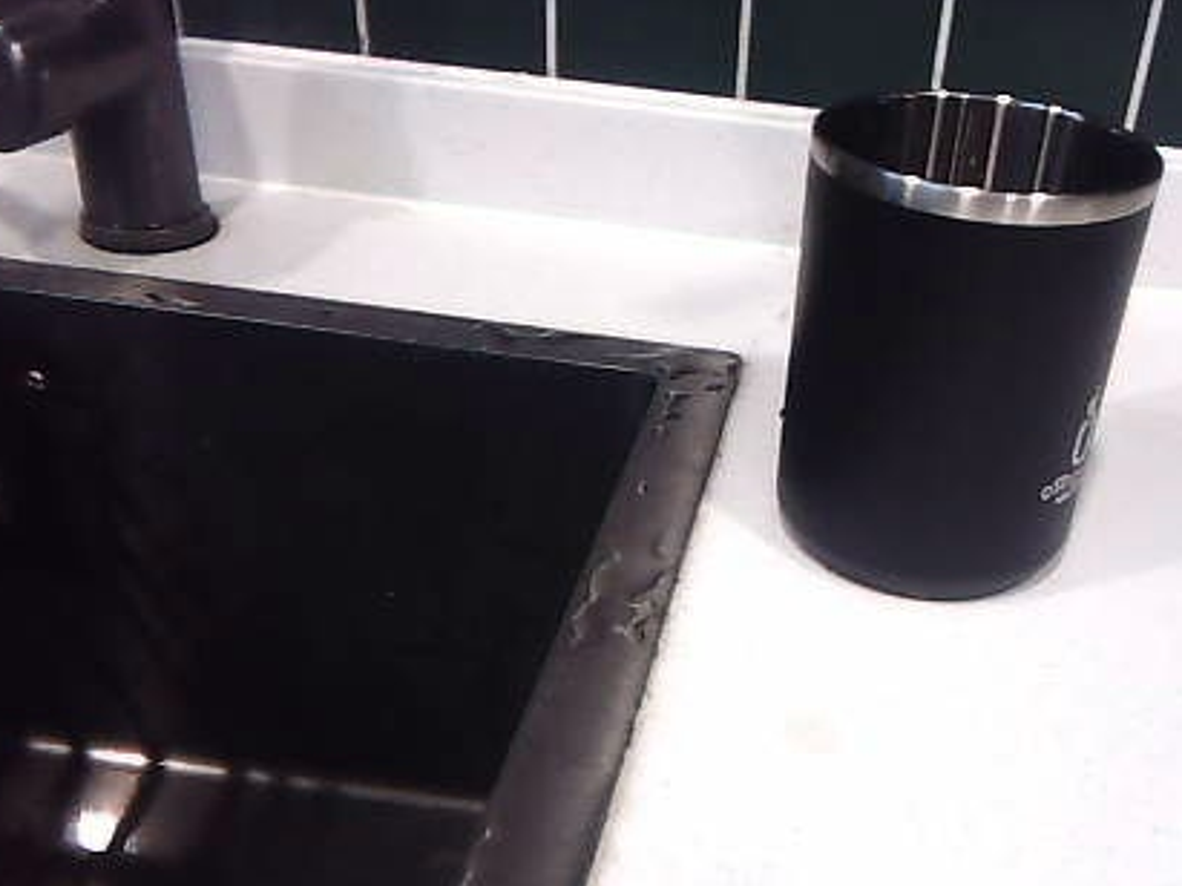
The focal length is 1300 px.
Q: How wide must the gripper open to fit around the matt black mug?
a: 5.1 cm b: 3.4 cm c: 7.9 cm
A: c
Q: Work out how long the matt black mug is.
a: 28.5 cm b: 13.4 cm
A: b
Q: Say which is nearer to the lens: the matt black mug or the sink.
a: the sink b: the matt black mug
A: b
